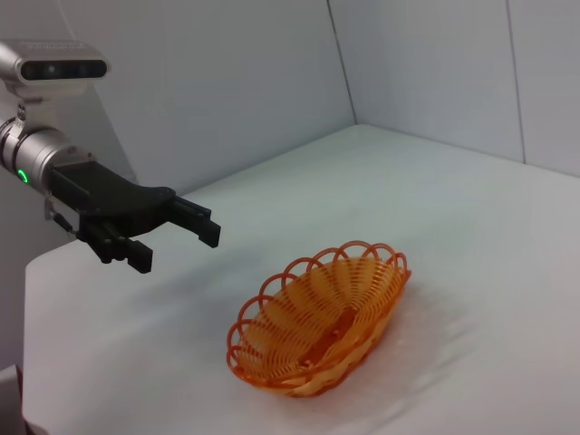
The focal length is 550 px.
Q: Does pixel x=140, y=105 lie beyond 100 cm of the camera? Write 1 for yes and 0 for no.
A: 0
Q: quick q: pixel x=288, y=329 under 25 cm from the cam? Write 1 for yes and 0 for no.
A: 0
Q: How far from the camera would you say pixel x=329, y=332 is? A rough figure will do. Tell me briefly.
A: The distance between the lens and pixel x=329, y=332 is 47 cm.
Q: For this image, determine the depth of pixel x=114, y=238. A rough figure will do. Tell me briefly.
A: Pixel x=114, y=238 sits 44 cm from the camera.
